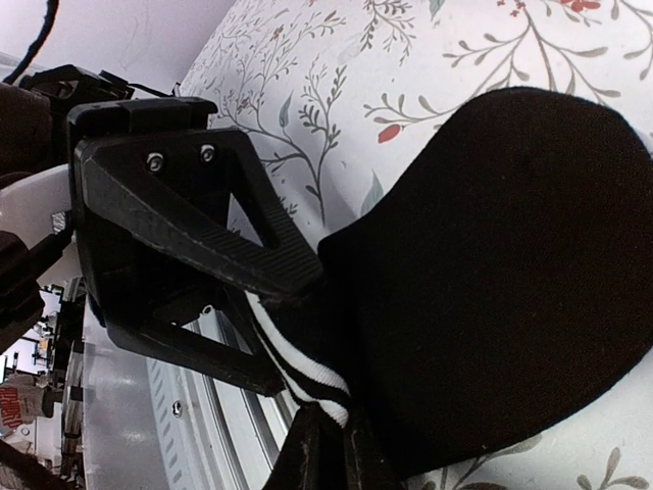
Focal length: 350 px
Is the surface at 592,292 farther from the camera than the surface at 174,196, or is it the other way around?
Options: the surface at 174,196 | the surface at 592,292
the surface at 174,196
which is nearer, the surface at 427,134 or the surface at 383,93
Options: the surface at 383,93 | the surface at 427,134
the surface at 427,134
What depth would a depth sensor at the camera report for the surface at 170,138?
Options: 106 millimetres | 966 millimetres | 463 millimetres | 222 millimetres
106 millimetres
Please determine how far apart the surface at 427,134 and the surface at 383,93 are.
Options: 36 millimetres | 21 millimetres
36 millimetres
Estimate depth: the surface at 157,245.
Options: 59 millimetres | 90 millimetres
90 millimetres
